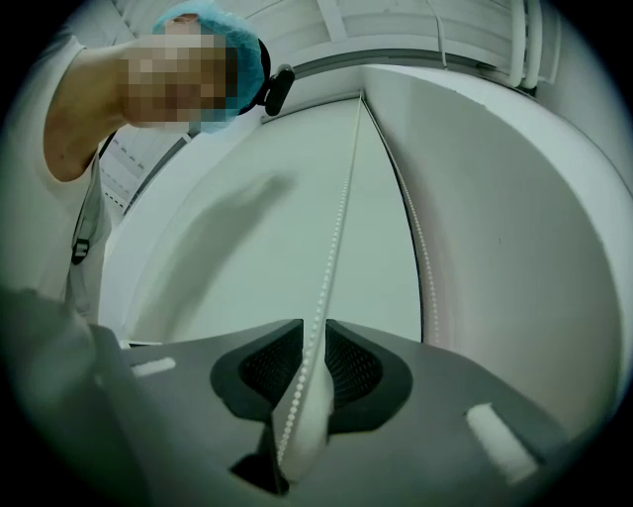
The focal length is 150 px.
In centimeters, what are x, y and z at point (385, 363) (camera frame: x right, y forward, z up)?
(2.9, 5.2, -4.9)

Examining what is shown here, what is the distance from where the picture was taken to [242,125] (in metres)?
0.695

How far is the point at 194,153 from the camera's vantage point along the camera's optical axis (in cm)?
47.7

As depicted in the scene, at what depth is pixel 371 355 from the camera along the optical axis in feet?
0.197

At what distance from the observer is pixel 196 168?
0.510 metres

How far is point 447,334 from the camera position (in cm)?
11.3

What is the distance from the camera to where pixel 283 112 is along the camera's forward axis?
0.781 metres

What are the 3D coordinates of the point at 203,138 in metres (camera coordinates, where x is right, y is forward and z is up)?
(-0.531, 0.495, 0.522)

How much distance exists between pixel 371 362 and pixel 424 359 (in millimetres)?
25

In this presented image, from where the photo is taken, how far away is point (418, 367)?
0.152ft

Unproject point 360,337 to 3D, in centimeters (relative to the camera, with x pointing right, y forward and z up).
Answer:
(2.5, 7.7, -5.0)

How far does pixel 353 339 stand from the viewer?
7.5 cm

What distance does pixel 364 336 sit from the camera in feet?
0.256
